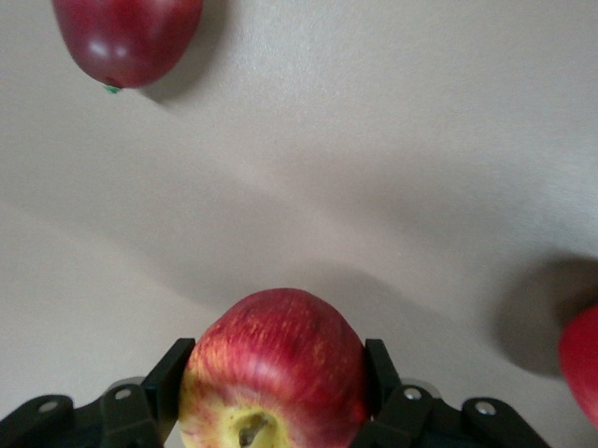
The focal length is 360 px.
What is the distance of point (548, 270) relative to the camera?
0.672ft

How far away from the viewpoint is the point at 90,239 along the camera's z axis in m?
0.253

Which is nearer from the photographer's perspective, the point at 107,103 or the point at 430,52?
the point at 430,52

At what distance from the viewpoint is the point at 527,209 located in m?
0.198

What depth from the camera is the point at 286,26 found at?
0.192 metres

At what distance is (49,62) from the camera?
22.1cm

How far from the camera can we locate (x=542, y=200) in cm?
19.5

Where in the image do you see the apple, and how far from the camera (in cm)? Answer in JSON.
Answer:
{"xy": [273, 374], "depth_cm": 11.1}

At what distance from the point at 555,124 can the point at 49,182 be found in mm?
310

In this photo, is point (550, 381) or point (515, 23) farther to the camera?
point (550, 381)

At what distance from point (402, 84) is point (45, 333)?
318 millimetres

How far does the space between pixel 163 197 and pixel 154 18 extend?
0.108 m

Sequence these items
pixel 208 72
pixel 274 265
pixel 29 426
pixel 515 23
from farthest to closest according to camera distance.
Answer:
pixel 274 265
pixel 208 72
pixel 515 23
pixel 29 426

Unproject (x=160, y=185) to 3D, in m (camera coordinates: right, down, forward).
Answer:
(-0.091, -0.027, 0.232)

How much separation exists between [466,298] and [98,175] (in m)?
0.247

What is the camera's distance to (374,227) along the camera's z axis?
0.707 ft

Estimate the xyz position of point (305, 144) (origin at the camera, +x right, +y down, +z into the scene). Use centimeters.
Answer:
(0.2, -4.8, 20.8)

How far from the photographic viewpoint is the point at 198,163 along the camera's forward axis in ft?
0.731
